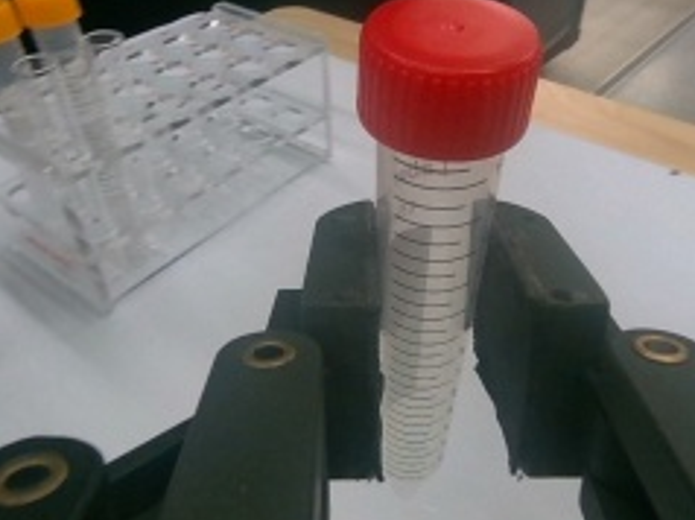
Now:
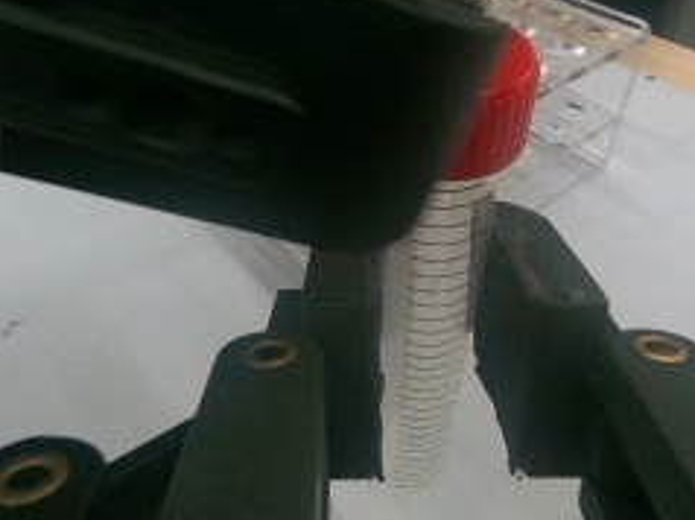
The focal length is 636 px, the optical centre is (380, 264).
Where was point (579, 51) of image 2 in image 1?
[263, 63]
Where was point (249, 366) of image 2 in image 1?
on the gripper
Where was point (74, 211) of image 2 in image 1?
out of view
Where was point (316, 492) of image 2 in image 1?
on the gripper
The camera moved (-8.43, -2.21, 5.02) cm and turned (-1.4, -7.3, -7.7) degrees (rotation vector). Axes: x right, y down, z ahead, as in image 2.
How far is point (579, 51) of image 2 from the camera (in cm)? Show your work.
Match in image 1: (263, 63)
Lens distortion: small
Without the rotation = (263, 63) rotated by (1.4, 7.3, 7.7) degrees = (373, 40)
Disparity in x = 373 - 579 = -206 px
Pixels from centre = 373 - 380 = -7 px
Depth = (focal length * move right - pixels from centre * move ahead) / disparity = (636 * (-8.43) - (-7) * 5.02) / (-206) = (-5361.48 - (-35.14)) / (-206) = -5326.34 / (-206) = 25.9 cm
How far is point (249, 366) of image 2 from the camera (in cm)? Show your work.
Match in image 1: it moves with the camera, so can't triangulate
Depth ~ 7.2 cm
